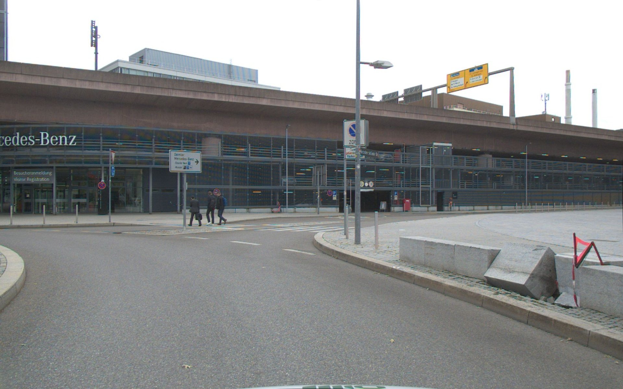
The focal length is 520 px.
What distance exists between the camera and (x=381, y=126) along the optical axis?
64.4 m

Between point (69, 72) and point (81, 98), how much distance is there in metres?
3.87

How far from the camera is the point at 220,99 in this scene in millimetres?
50080

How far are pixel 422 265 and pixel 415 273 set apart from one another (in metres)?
0.89

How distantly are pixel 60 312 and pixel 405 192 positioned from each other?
54586 mm

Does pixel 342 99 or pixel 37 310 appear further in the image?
pixel 342 99

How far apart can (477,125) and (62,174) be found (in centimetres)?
4839

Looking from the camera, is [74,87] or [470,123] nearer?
[74,87]

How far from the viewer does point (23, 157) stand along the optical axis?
43.7 metres

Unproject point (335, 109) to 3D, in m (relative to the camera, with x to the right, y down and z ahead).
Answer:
(2.09, -8.39, 56.38)

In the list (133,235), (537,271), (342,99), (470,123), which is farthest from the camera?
(470,123)

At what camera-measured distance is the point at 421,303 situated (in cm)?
779

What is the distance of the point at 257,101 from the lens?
170ft

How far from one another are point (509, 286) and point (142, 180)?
45515 mm

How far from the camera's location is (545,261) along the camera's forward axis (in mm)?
7803

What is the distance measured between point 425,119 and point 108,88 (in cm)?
3551

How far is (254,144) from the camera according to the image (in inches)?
2449

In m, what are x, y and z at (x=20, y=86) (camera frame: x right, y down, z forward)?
(-24.23, -8.21, 42.90)

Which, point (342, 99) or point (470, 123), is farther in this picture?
point (470, 123)

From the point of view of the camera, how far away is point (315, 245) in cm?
1587

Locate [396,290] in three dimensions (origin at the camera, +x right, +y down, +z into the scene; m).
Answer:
(1.33, 1.59, 8.78)

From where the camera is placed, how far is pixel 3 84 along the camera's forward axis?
4221 centimetres

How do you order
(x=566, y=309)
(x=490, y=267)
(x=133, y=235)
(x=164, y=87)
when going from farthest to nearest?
(x=164, y=87)
(x=133, y=235)
(x=490, y=267)
(x=566, y=309)
